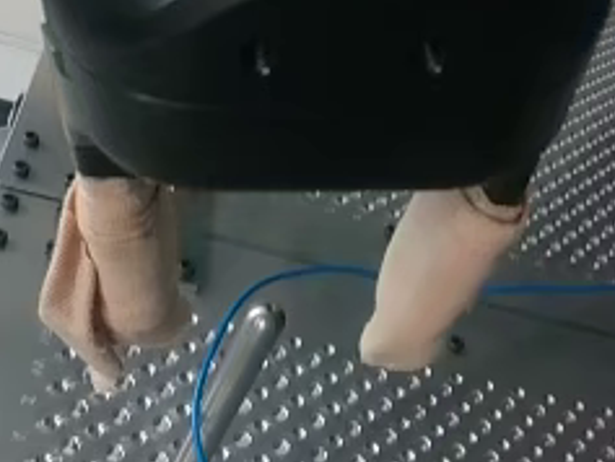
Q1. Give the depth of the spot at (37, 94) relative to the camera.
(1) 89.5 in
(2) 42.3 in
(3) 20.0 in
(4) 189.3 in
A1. (3) 20.0 in

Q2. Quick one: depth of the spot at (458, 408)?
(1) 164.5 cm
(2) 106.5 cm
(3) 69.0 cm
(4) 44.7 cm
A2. (4) 44.7 cm

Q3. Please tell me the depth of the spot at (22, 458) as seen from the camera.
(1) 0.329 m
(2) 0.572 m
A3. (1) 0.329 m

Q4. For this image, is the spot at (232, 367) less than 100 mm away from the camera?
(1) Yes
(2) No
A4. (2) No

